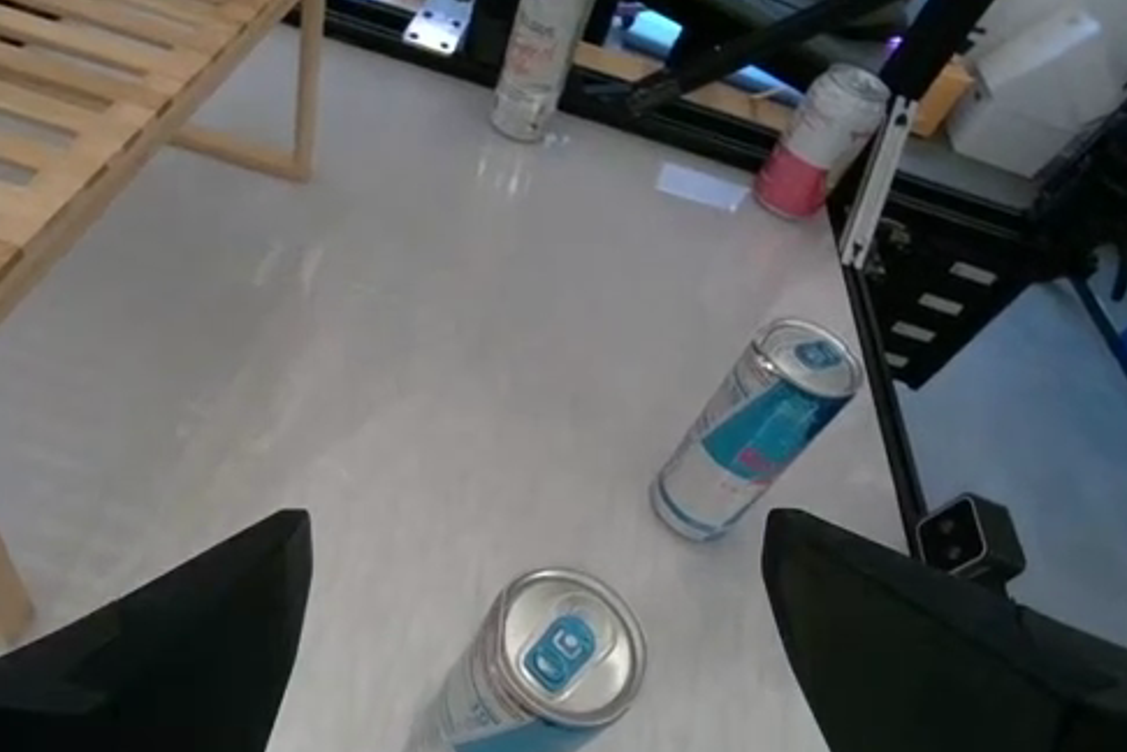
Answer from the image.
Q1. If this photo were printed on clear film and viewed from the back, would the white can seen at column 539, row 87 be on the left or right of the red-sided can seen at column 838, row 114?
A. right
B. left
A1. A

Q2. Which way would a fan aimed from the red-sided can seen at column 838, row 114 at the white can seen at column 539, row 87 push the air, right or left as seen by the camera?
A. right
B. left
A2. B

